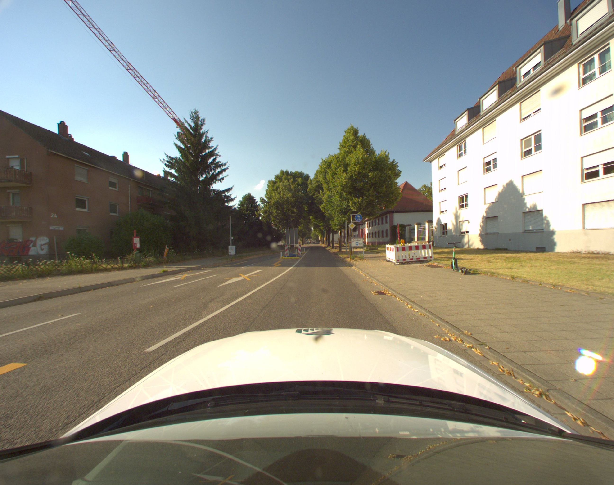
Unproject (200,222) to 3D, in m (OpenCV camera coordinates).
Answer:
(-12.98, -2.17, 26.78)

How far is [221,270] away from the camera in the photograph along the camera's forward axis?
12.9 m

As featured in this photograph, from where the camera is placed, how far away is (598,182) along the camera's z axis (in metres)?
12.5

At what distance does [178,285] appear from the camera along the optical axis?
824 centimetres

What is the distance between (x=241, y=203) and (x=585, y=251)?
50.5 meters

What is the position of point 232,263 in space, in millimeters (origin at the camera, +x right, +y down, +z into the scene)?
(-5971, 1699, 17303)

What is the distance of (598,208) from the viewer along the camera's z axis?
12676 mm

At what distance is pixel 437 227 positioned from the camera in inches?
1145

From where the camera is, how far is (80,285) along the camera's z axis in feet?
25.9

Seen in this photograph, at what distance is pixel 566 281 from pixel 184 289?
1139 centimetres

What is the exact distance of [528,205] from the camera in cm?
1670

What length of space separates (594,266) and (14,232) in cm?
3649

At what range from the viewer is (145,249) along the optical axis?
22.5 metres

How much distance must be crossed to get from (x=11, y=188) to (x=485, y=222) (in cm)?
4054

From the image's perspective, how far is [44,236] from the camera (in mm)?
18717

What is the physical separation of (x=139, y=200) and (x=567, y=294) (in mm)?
35773

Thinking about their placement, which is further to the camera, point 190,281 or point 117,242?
point 117,242

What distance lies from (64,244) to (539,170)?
37643mm

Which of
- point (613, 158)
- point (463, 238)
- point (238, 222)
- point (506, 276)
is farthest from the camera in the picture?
point (238, 222)

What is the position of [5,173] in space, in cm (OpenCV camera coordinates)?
(-2348, -513, 1764)

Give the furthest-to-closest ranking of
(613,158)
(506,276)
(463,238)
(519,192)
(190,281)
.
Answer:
(463,238), (519,192), (613,158), (190,281), (506,276)

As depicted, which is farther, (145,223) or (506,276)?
(145,223)
